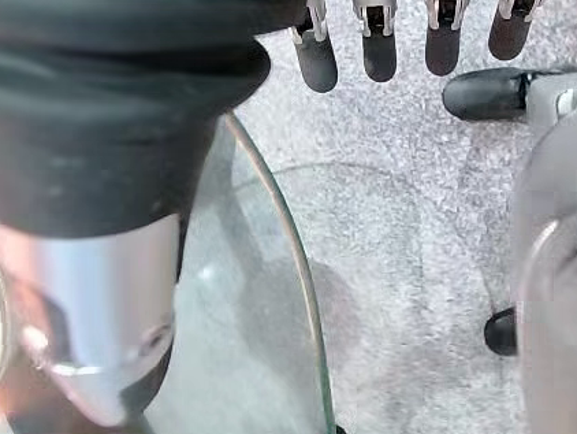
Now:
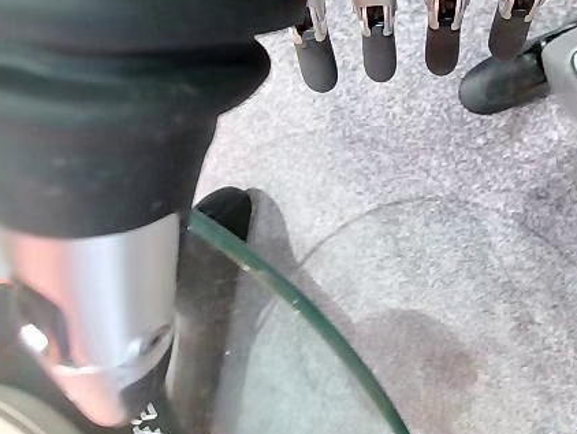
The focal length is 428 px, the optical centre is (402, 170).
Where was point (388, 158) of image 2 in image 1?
[359, 122]
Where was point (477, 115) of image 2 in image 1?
[451, 115]
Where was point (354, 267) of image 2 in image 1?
[286, 209]
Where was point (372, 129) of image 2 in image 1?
[355, 90]
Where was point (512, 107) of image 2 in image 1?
[482, 119]
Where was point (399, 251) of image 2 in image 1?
[335, 208]
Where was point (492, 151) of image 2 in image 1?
[451, 150]
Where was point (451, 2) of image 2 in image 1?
on the gripper
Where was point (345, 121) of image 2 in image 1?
hidden
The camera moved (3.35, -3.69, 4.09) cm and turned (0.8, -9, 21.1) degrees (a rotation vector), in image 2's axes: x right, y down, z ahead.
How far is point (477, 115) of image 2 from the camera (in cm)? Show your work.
In image 1: (451, 115)
Lens distortion: small
Without the rotation = (451, 115) rotated by (-0.8, 9, -21.1) degrees = (496, 93)
Parallax in y = 93 - 115 = -22 px
Pixels from centre = 93 - 170 = -77 px
Depth = (focal length * move down - pixels from centre * move ahead) / parallax = (428 * (-3.69) - (-77) * 4.09) / (-22) = (-1579.32 - (-314.93)) / (-22) = -1264.39 / (-22) = 57.5 cm
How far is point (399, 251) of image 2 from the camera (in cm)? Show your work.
In image 1: (335, 208)
Lens distortion: small
Without the rotation = (335, 208) rotated by (-0.8, 9, -21.1) degrees = (420, 223)
Parallax in y = 223 - 251 = -28 px
Pixels from centre = 223 - 170 = 53 px
Depth = (focal length * move down - pixels from centre * move ahead) / parallax = (428 * (-3.69) - 53 * 4.09) / (-28) = (-1579.32 - 216.77) / (-28) = -1796.09 / (-28) = 64.1 cm
